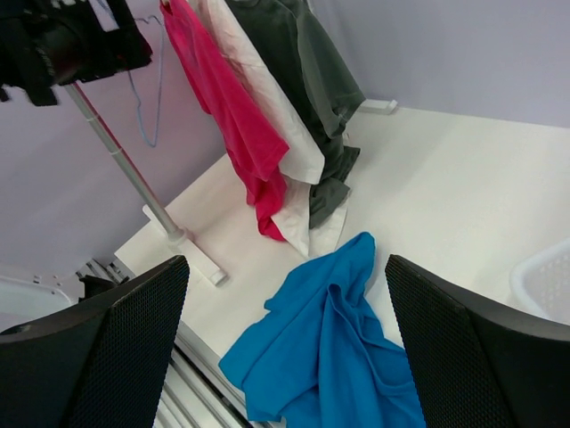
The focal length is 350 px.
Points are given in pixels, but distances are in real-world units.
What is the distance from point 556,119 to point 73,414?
81.5cm

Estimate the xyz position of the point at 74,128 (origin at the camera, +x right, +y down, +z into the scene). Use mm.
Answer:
(-453, -188, 730)

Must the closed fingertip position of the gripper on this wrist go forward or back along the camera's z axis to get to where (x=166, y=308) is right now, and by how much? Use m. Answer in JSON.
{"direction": "back", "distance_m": 0.025}

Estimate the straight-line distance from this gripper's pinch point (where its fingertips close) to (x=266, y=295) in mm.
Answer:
475

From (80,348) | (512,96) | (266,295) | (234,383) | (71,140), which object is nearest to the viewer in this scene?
(80,348)

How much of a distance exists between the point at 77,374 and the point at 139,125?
0.849 m

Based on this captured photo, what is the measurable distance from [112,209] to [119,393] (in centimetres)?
84.7

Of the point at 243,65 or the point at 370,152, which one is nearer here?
the point at 243,65

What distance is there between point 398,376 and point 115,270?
0.669m

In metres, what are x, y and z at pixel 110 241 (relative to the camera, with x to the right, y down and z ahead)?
(-0.443, 0.058, 0.864)

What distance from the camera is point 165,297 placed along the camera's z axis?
0.123 meters

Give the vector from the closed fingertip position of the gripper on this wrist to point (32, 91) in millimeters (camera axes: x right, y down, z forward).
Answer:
(-252, -144, 192)

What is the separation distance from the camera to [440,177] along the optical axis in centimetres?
65.9

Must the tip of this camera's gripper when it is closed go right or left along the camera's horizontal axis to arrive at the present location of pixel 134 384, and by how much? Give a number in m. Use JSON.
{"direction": "left", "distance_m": 0.042}

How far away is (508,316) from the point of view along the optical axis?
80mm

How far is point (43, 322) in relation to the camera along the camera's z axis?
81mm

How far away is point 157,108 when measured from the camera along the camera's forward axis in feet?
2.759

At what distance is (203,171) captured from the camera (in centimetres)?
99.0

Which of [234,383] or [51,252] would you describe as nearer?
[234,383]

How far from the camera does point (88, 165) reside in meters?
0.772

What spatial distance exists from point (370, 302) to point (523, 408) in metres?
0.488

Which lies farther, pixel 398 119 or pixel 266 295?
pixel 398 119

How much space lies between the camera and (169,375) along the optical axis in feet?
1.849

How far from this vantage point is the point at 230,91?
46.7 centimetres

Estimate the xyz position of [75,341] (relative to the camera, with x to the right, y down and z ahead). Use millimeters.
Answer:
(-45, 26, 72)

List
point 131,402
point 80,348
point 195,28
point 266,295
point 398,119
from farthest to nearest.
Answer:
point 398,119, point 266,295, point 195,28, point 131,402, point 80,348

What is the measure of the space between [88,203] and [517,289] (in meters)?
0.834
